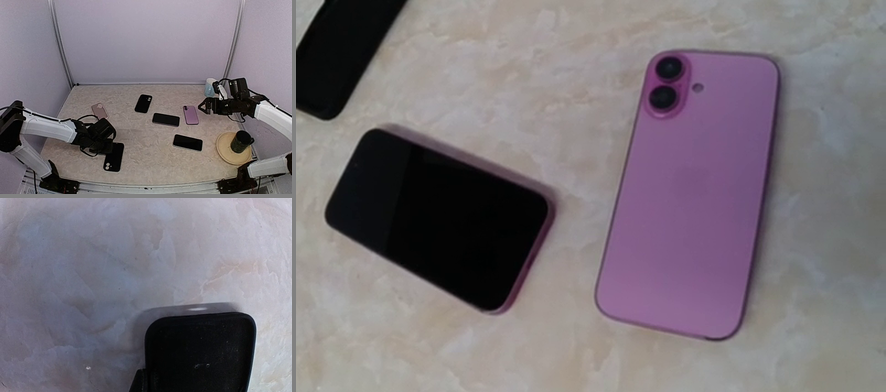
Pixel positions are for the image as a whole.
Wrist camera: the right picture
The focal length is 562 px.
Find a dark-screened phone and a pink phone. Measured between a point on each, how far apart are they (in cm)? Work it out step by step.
Dark-screened phone: at (440, 217), depth: about 31.9 cm
Pink phone: at (690, 194), depth: about 26.7 cm
Offset across the image: about 12.9 cm
Depth offset = 31.9 - 26.7 = 5.2 cm
Total distance = sqrt(offset across the image^2 + depth offset^2) = sqrt(12.9^2 + 5.2^2) = 13.9 cm
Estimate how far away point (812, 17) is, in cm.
27.6
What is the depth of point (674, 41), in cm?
30.5
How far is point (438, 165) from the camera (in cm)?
33.0
